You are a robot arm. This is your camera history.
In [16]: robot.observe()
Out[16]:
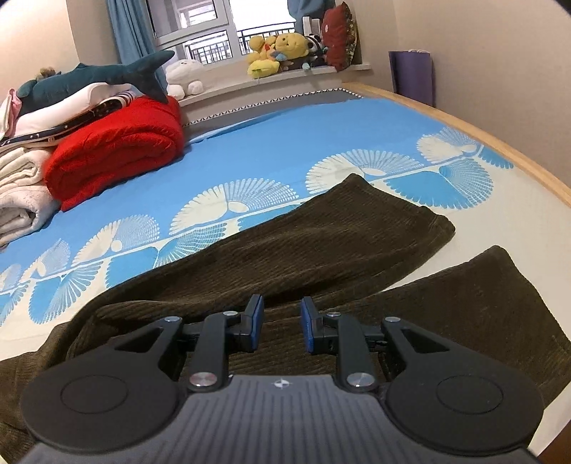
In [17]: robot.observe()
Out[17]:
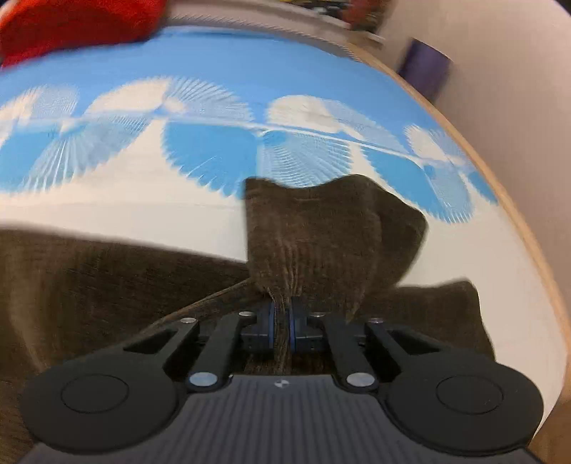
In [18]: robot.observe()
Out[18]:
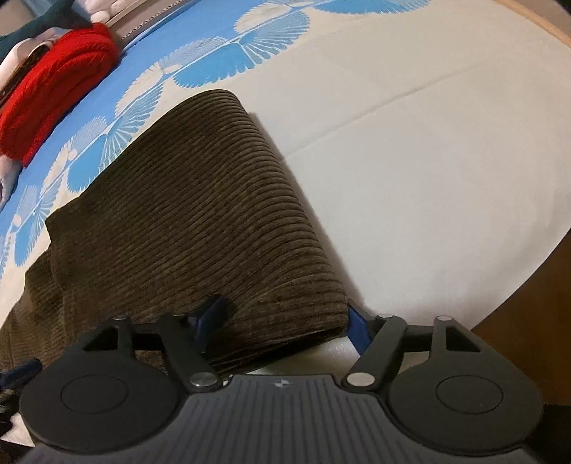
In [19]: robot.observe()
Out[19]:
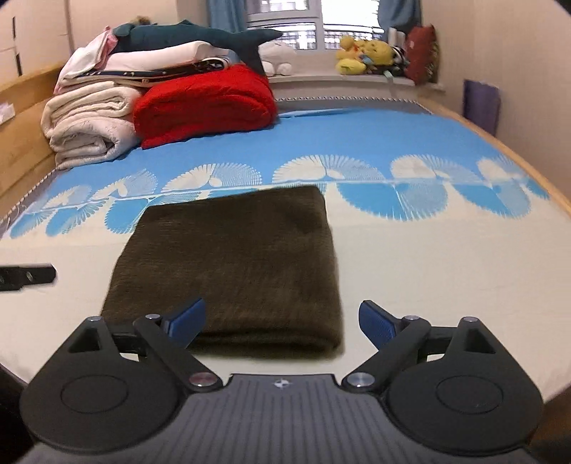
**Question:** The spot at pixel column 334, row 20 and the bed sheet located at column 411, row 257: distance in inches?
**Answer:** 86.9 inches.

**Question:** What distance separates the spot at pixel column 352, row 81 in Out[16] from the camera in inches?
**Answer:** 47.7 inches.

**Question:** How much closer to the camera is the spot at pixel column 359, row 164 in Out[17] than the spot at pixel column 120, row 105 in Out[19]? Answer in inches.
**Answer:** 19.5 inches.

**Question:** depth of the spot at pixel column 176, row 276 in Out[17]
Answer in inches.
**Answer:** 6.3 inches.

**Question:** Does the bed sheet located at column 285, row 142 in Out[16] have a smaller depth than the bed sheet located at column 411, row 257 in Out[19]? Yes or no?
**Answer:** No.

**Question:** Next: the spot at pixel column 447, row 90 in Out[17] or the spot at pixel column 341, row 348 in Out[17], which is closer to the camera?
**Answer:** The spot at pixel column 341, row 348 in Out[17].

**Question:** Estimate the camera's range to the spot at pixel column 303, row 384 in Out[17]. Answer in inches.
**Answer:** 2.2 inches.

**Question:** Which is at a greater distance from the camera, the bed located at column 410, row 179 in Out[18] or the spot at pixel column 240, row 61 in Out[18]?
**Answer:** The spot at pixel column 240, row 61 in Out[18].

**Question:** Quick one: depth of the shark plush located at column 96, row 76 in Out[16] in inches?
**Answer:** 27.4 inches.

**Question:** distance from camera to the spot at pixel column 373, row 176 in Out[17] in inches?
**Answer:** 13.9 inches.

